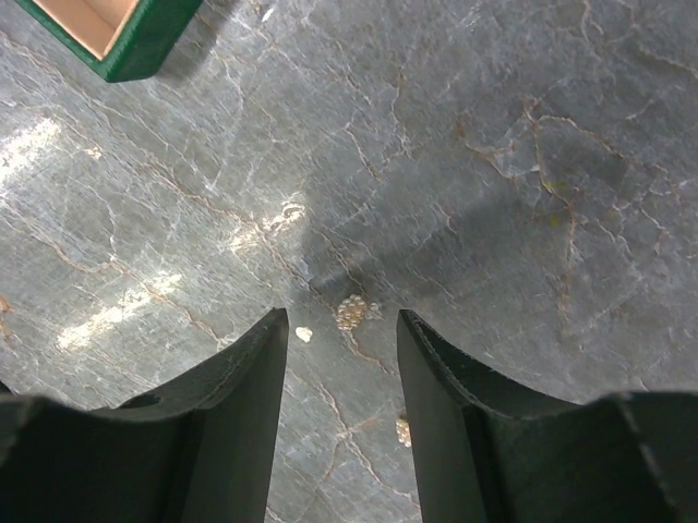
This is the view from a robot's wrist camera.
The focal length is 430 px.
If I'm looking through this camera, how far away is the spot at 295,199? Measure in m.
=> 0.143 m
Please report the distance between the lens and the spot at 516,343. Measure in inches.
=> 6.3 in
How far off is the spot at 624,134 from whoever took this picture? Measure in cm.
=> 12.3 cm
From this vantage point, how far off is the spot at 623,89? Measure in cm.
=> 11.8 cm
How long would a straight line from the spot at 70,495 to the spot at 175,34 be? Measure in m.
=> 0.120 m
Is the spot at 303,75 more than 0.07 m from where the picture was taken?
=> Yes
